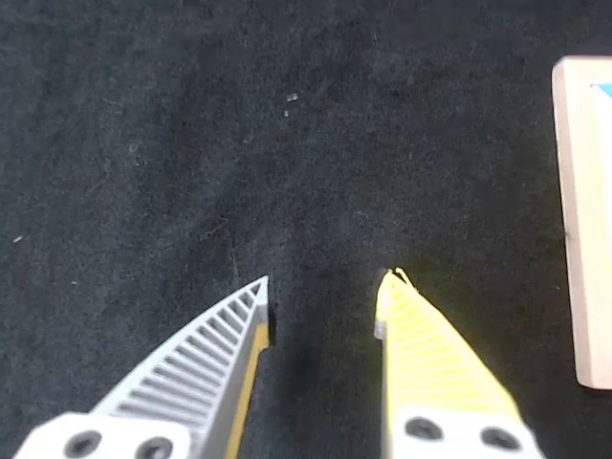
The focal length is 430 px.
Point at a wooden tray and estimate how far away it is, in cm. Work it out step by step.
Position in the image: (576, 249)
Edge pixels: (581, 56), (581, 384)
Size in the image = 384 − 56 = 328 px
Real size ≈ 12.1 cm
Depth = focal length × real size ÷ size in the image = 430 × 12.1 ÷ 328 = 15.9 cm
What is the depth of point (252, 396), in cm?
14.7
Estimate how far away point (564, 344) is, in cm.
15.3
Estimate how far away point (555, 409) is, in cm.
15.0
